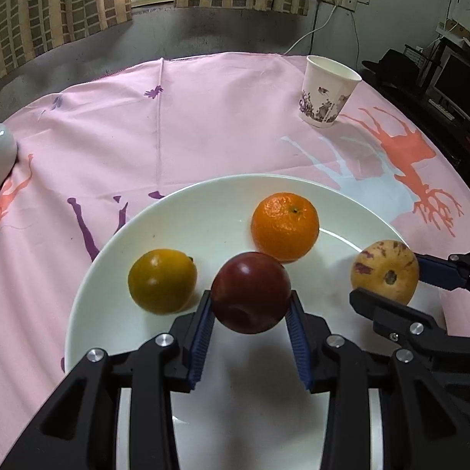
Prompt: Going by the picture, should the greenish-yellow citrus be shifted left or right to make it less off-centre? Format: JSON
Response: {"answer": "right"}

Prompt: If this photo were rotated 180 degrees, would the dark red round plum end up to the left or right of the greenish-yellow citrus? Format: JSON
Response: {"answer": "left"}

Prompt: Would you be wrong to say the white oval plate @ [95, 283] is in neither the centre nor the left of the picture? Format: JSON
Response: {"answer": "yes"}

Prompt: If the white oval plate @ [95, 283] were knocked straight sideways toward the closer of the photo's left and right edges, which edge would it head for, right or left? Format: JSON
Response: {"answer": "left"}

